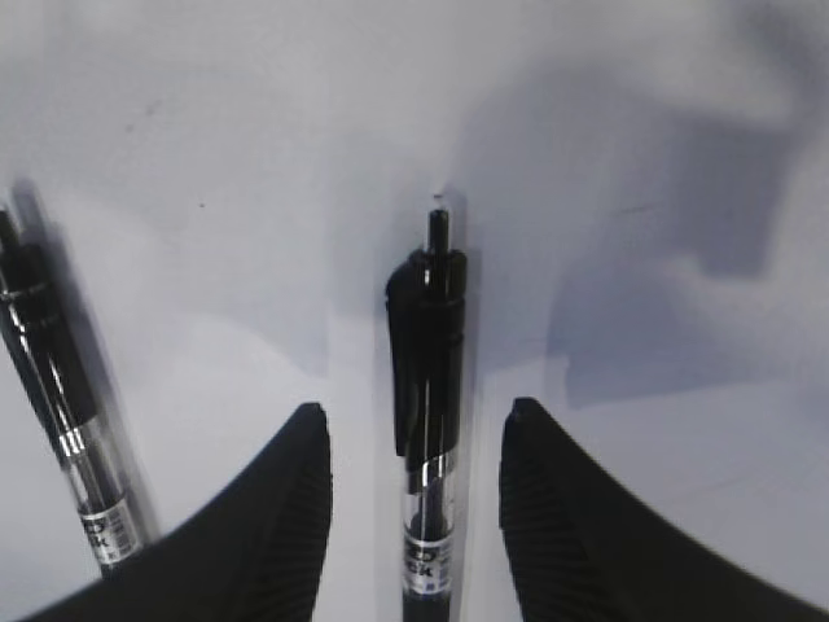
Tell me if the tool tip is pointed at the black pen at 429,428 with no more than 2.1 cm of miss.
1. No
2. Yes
2
